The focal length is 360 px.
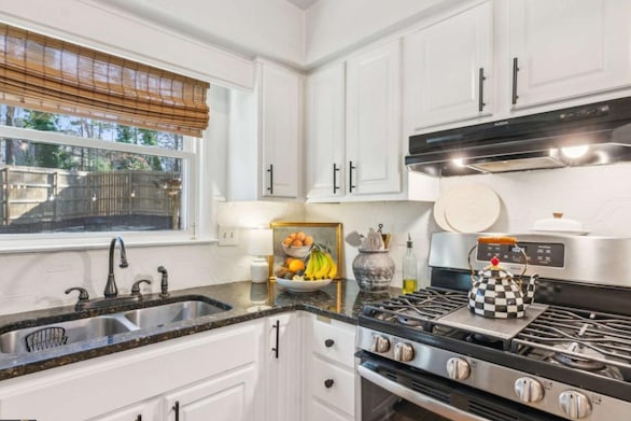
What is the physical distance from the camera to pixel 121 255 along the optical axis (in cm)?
159

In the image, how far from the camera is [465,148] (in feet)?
4.46

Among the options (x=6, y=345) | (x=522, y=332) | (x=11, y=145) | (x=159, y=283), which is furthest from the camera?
(x=159, y=283)

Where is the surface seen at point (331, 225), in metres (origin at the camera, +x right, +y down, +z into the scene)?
(0.10, 0.10, 2.32)

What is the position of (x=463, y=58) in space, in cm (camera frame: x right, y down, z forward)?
(60, -62, 148)

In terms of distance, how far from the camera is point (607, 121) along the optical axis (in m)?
1.07

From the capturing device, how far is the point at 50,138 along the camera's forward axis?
1607 mm

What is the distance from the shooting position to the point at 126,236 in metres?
1.82

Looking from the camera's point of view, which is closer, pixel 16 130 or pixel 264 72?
pixel 16 130

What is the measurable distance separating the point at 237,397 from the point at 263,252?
88 cm

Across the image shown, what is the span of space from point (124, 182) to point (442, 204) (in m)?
1.61

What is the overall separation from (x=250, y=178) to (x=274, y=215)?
434mm

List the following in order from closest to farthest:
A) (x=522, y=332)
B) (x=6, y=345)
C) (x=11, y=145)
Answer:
(x=522, y=332), (x=6, y=345), (x=11, y=145)

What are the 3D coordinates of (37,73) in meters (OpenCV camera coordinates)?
(-1.14, -0.56, 1.47)

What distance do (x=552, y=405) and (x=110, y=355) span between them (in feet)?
4.07

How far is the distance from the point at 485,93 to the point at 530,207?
0.52 m

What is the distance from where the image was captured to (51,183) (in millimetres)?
1624

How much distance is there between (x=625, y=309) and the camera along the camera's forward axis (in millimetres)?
1243

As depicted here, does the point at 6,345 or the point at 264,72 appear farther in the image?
the point at 264,72

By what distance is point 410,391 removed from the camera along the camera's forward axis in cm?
114

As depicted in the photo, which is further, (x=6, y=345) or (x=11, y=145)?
(x=11, y=145)

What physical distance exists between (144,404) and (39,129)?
1265mm

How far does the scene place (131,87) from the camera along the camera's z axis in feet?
5.72
